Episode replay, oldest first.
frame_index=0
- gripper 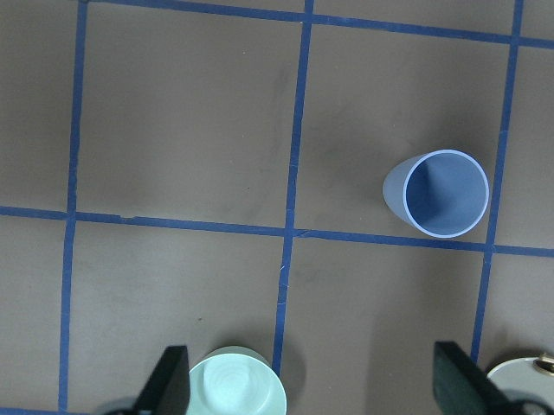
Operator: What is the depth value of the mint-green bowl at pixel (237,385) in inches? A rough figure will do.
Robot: 18 inches
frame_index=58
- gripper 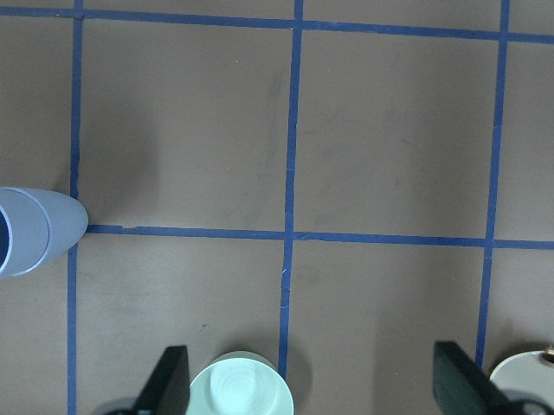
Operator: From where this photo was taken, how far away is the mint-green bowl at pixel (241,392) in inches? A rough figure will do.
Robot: 19 inches
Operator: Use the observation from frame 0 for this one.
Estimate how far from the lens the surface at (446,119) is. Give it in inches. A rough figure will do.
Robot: 18 inches
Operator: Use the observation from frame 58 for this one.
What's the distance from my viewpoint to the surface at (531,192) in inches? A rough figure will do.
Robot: 18 inches
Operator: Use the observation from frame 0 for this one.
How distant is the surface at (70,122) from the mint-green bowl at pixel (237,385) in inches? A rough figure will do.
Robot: 14 inches
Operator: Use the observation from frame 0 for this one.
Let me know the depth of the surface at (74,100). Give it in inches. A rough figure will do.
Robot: 17 inches
